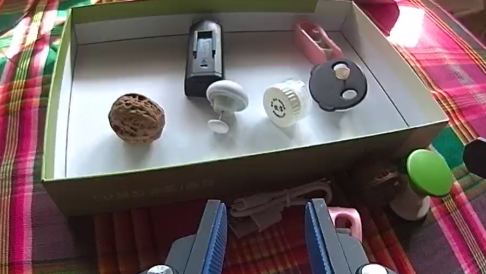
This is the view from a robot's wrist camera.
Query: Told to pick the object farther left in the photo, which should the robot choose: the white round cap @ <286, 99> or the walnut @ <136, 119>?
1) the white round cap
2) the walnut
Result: 2)
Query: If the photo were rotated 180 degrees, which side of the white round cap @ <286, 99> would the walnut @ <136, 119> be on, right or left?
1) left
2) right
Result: 2)
